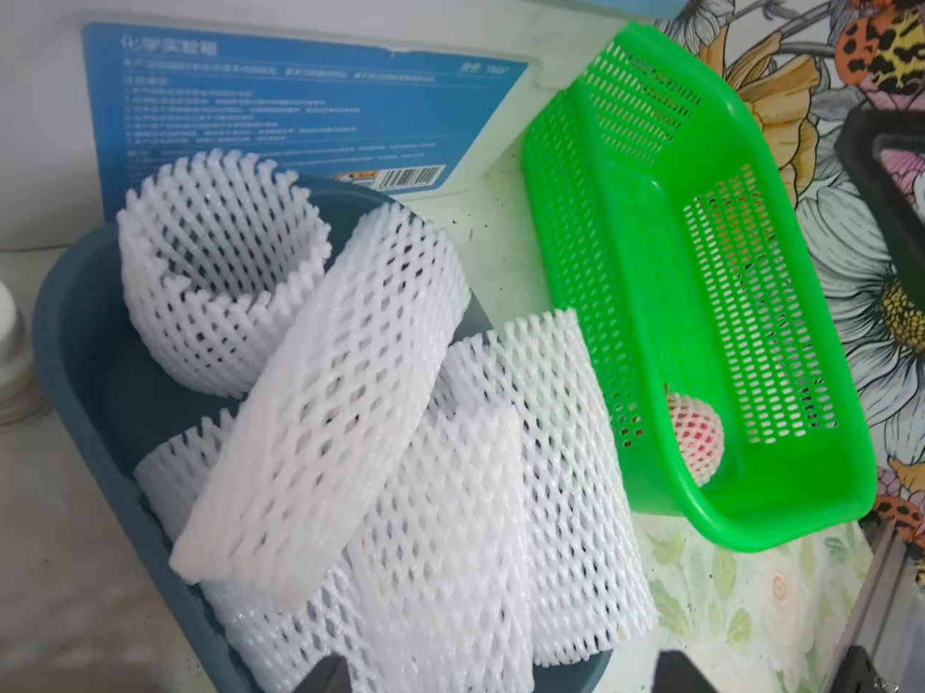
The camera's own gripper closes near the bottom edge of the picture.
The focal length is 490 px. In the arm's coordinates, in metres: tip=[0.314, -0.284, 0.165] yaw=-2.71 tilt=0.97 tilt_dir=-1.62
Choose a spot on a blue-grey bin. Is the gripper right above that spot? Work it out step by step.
Blue-grey bin: at (85, 351)
Where the gripper would land: (348, 646)
Offset right in the picture ≈ -0.098 m
Offset up in the picture ≈ 0.093 m
Picture right, in the arm's axes = (cos(yaw), sin(yaw)) = (cos(-2.71), sin(-2.71)) = (-0.908, -0.418)
Picture up, in the arm's axes = (-sin(yaw), cos(yaw)) = (0.418, -0.908)
Move = offset right × picture right + offset up × picture up = -0.098 × (-0.908, -0.418) + 0.093 × (0.418, -0.908) = (0.128, -0.043) m
Goal = tip + move = (0.314, -0.284) + (0.128, -0.043) = (0.442, -0.327) m
Distance to move = √(0.128² + (-0.043)²) = 0.135 m
Lined up (within 0.02 m)? 0.135 ≥ 0.02, so no
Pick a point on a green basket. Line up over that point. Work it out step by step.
Green basket: at (789, 514)
Where the gripper would land: (348, 646)
Offset right in the picture ≈ 0.262 m
Offset up in the picture ≈ 0.061 m
Picture right, in the arm's axes = (cos(yaw), sin(yaw)) = (cos(-2.71), sin(-2.71)) = (-0.908, -0.418)
Picture up, in the arm's axes = (-sin(yaw), cos(yaw)) = (0.418, -0.908)
Move = offset right × picture right + offset up × picture up = 0.262 × (-0.908, -0.418) + 0.061 × (0.418, -0.908) = (-0.212, -0.165) m
Goal = tip + move = (0.314, -0.284) + (-0.212, -0.165) = (0.102, -0.449) m
Distance to move = √((-0.212)² + (-0.165)²) = 0.269 m
Already lined up (within 0.02 m)? 0.269 ≥ 0.02, so no
